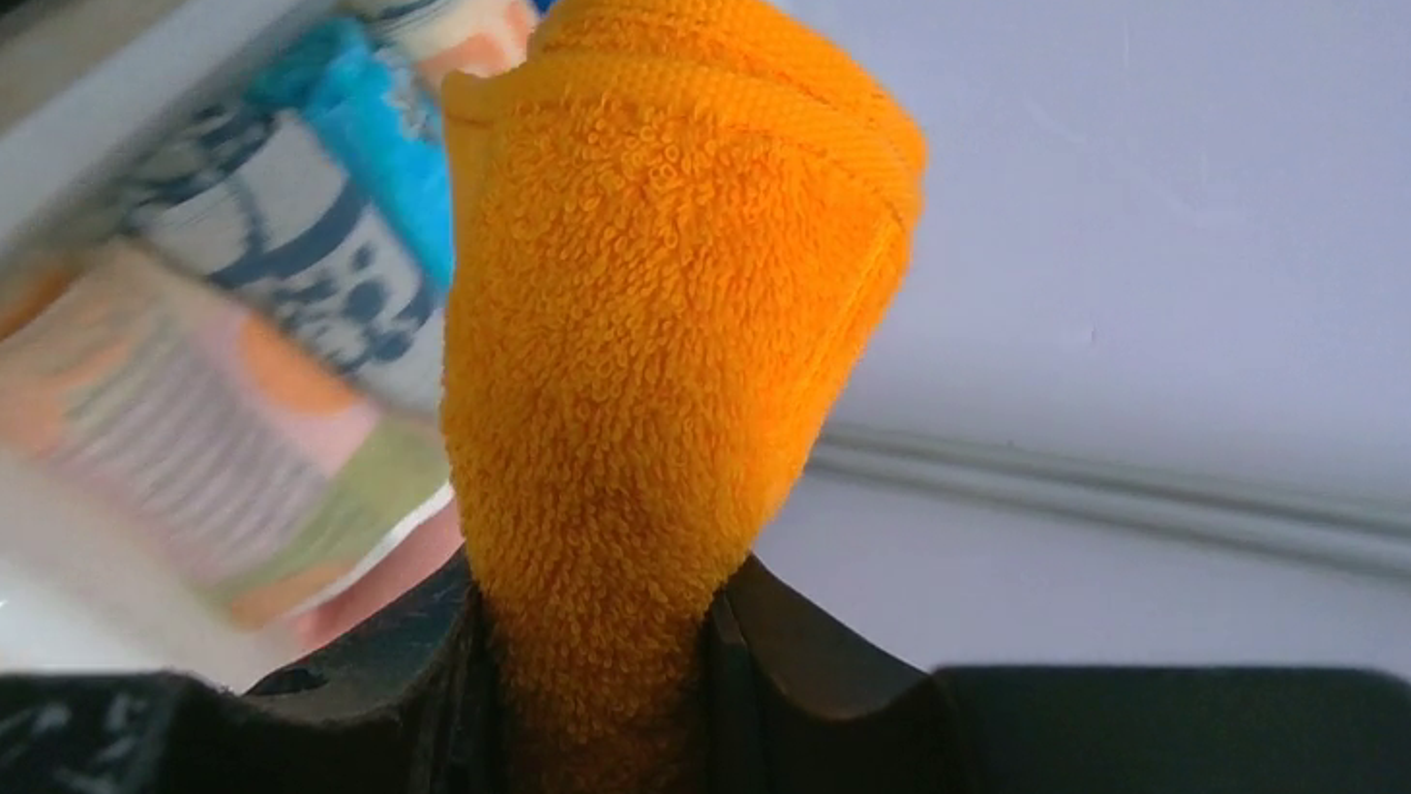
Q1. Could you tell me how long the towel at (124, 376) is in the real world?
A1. approximately 12.4 cm

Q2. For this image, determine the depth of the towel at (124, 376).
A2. approximately 21.4 cm

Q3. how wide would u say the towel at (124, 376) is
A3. approximately 6.5 cm

